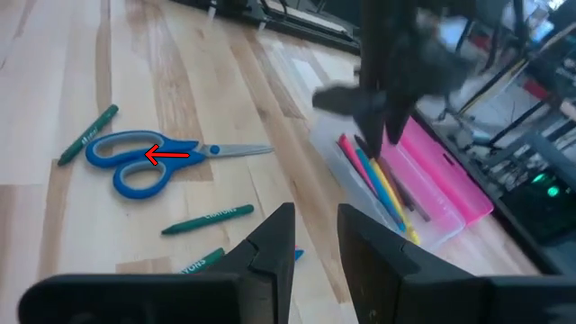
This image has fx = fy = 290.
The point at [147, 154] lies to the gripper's left.
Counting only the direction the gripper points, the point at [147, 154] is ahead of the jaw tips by 6.4 inches.
